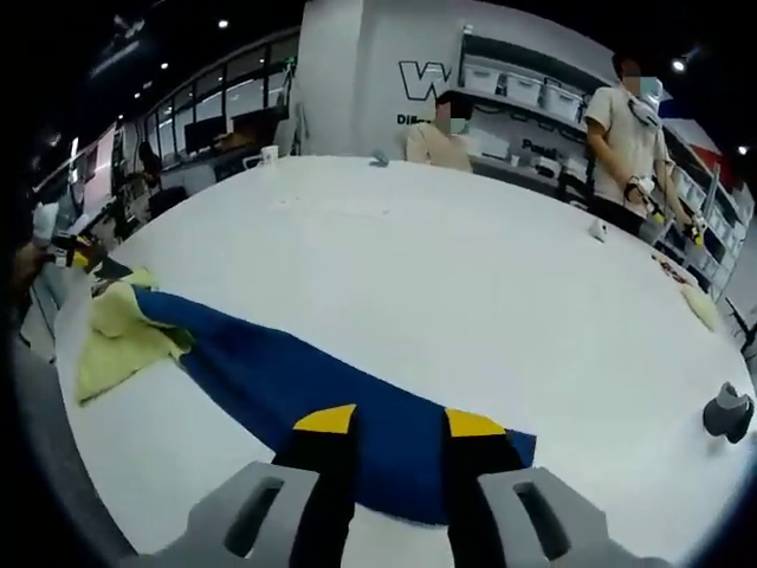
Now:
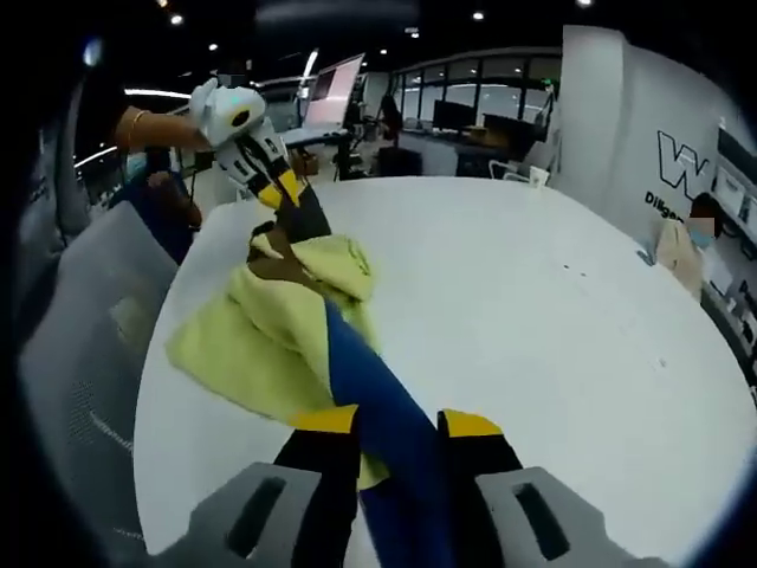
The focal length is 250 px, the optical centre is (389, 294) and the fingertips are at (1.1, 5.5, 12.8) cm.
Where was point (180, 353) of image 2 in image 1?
[83, 387]
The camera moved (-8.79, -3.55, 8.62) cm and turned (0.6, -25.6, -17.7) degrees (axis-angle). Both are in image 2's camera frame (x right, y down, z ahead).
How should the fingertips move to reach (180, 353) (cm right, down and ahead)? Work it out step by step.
Same point in image 1: (83, 387)
Lens distortion: too large to triangulate
Depth by eye ≈ 17.7 cm
Right of the camera ≈ -20.7 cm
Down from the camera ≈ 5.8 cm
From the fingertips = (right, down, depth) − fingertips = (-20.7, 5.8, 17.7) − (1.1, 5.5, 12.8) = (-21.8, 0.3, 4.9) cm
Is that point where the fingertips would close? no
